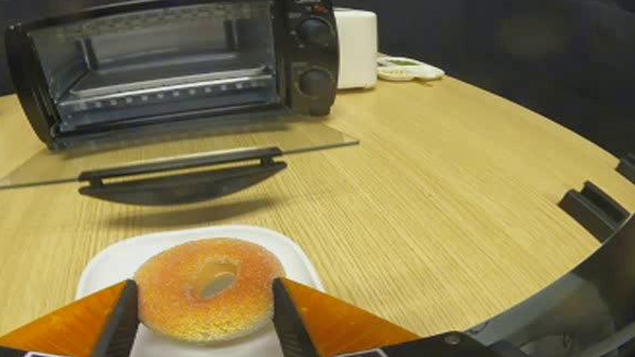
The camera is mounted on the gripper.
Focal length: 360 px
The estimated depth of the wooden table at <437, 215> from the camera is 29.0 cm.
Between the toaster oven at <175, 68> and the white box at <356, 47>, the one lying at greater depth is the white box.
Seen from the camera, the spot at <191, 329> lies at a depth of 12.8 cm.
The photo places the spot at <331, 346> at a depth of 9.5 cm.
From the viewpoint of this photo, the spot at <48, 329> is 8.0 cm away.
From the lens, the spot at <249, 115> is about 39.7 cm away.
